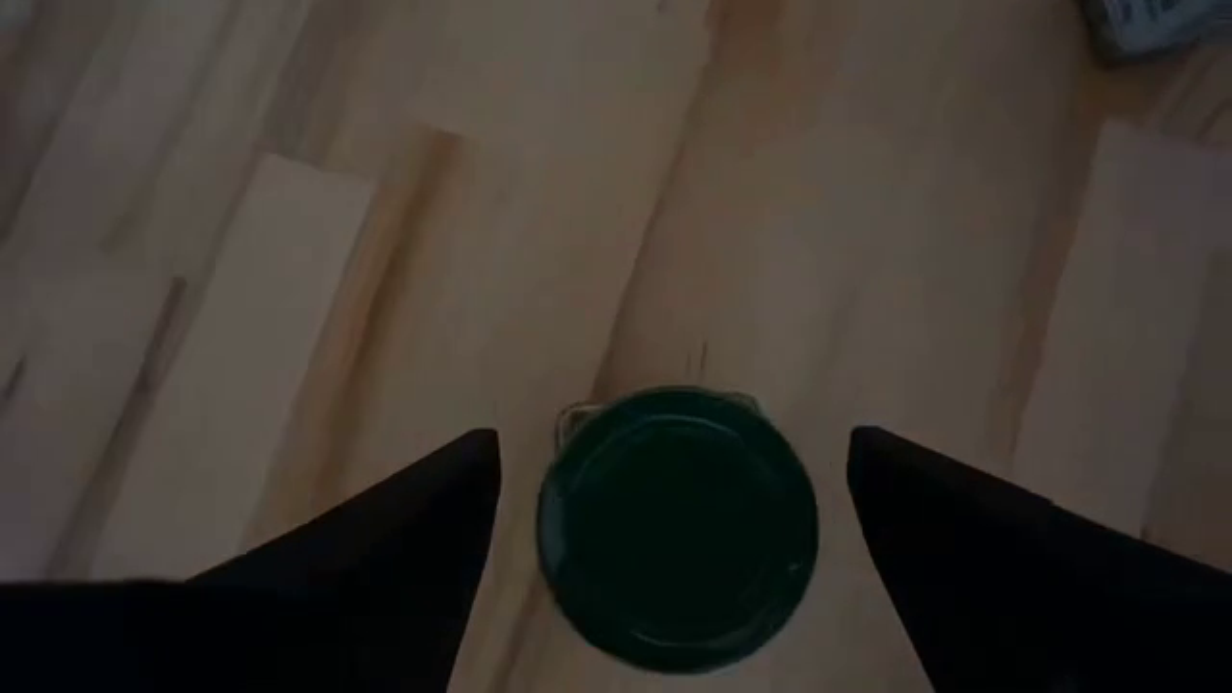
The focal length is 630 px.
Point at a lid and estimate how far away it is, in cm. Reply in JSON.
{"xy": [678, 503], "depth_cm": 9.8}
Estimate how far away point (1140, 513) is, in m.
0.206
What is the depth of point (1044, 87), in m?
0.219
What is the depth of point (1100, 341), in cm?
21.1
